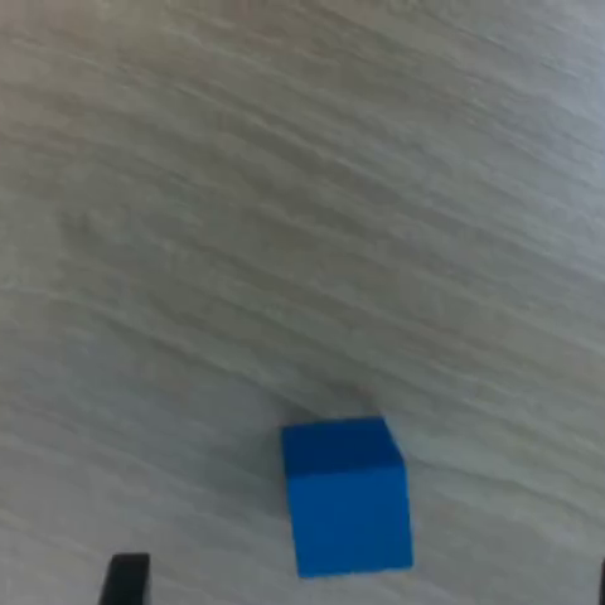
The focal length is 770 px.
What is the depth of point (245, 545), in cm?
19.9
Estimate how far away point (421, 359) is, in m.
0.184
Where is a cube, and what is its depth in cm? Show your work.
Position in the image: (345, 472)
Endpoints: (340, 421), (355, 572)
Size in the image = sqrt((355 - 340)^2 + (572 - 421)^2) = 152 px
Real size ≈ 3.4 cm
Distance from the camera = focal length * real size / size in the image = 770 * 3.4 / 152 = 17.2 cm
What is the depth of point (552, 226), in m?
0.174
